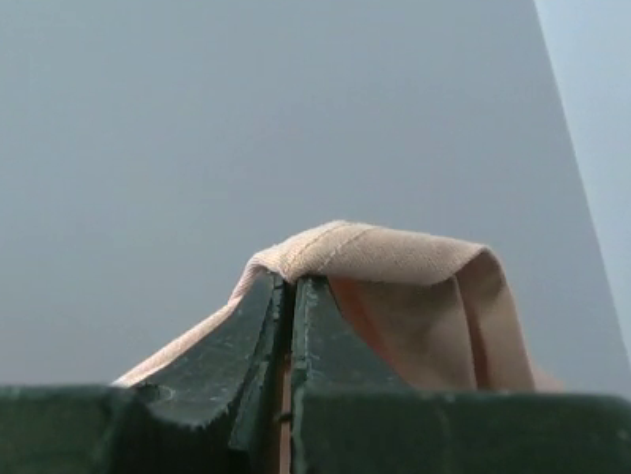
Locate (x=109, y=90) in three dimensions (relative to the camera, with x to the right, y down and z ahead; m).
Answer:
(-0.236, -0.168, 0.703)

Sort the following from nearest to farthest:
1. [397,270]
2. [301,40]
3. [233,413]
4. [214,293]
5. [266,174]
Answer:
[233,413] < [397,270] < [301,40] < [266,174] < [214,293]

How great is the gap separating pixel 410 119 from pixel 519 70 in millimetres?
137

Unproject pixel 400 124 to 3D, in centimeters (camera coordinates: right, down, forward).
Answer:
(10.1, -13.4, 73.1)

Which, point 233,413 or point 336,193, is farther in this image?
point 336,193

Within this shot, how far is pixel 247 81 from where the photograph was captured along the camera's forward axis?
704 millimetres

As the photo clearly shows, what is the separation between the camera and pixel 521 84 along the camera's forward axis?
716 millimetres

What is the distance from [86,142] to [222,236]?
0.643 feet

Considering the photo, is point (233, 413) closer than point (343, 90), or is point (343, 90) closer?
point (233, 413)

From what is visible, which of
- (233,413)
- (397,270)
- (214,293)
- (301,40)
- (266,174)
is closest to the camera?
(233,413)

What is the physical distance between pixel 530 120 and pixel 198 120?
394mm

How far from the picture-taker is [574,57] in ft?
2.16

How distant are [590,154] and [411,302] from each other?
649 millimetres

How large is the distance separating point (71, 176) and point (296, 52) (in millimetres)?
306

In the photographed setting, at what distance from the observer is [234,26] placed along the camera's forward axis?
0.68 m

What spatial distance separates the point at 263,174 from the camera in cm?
74.9

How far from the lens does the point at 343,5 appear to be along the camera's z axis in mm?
674

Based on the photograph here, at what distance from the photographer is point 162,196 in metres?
0.76

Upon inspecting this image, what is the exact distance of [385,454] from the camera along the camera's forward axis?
1.27 inches

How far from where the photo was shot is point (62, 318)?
32.21 inches

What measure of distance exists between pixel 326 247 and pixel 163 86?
2.053ft

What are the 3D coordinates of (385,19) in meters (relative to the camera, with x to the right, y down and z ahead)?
(0.078, -0.243, 0.682)

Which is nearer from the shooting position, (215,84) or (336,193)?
(215,84)
